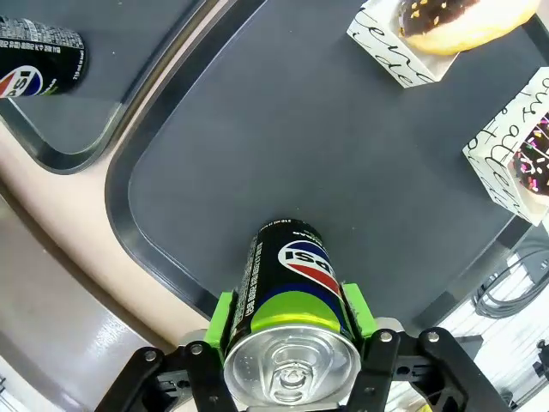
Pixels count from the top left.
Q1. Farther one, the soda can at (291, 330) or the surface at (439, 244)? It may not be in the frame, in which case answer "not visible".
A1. the surface at (439, 244)

